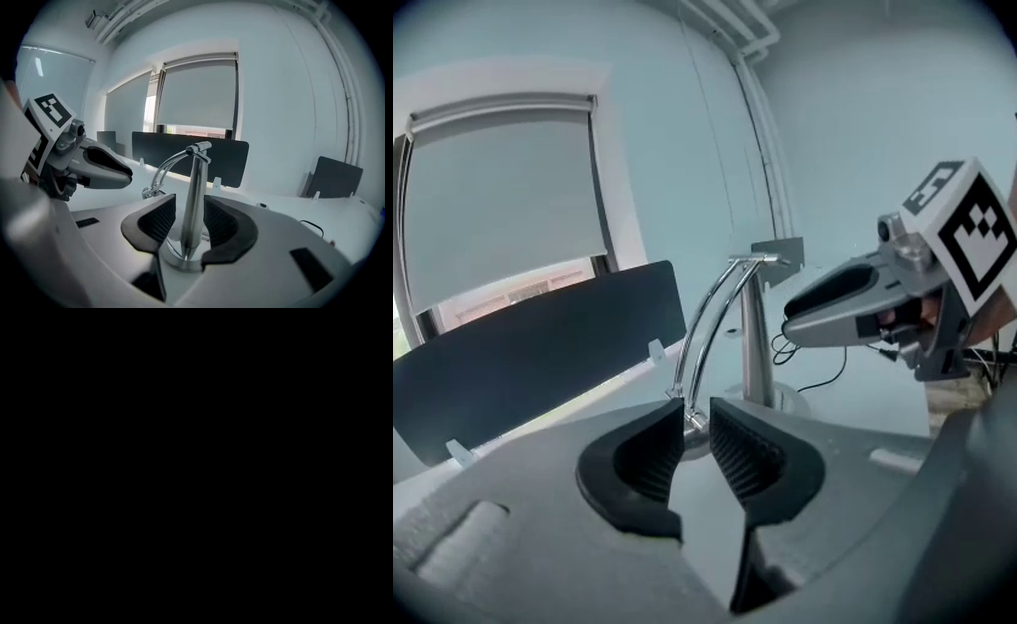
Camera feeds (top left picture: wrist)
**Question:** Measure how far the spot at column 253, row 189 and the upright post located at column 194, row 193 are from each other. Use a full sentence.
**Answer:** The real-world distance between the spot at column 253, row 189 and the upright post located at column 194, row 193 is approximately 521 millimetres.

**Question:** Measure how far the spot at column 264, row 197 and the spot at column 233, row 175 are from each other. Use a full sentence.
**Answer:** The real-world distance between the spot at column 264, row 197 and the spot at column 233, row 175 is approximately 212 millimetres.

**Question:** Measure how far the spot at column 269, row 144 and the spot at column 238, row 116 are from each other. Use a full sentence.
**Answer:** The real-world distance between the spot at column 269, row 144 and the spot at column 238, row 116 is approximately 306 millimetres.

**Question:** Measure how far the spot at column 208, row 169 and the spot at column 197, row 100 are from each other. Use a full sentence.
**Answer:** The real-world distance between the spot at column 208, row 169 and the spot at column 197, row 100 is approximately 583 millimetres.

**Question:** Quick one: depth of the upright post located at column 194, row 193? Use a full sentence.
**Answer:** The estimated depth of the upright post located at column 194, row 193 from the camera is 120 millimetres.

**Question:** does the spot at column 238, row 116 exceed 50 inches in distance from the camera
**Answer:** No

